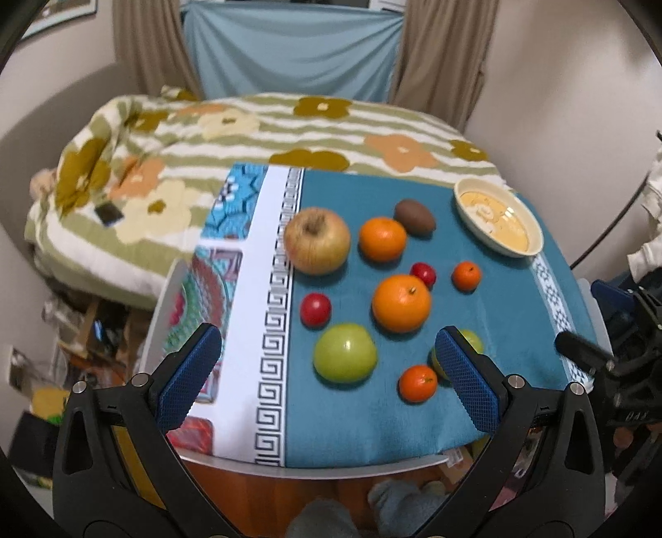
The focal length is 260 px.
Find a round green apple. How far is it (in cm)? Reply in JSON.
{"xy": [346, 351], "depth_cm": 19.4}
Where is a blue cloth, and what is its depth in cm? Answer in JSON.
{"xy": [244, 47], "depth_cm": 108.5}
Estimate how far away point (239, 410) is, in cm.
18.6
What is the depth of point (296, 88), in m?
1.345
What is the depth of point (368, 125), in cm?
100.0
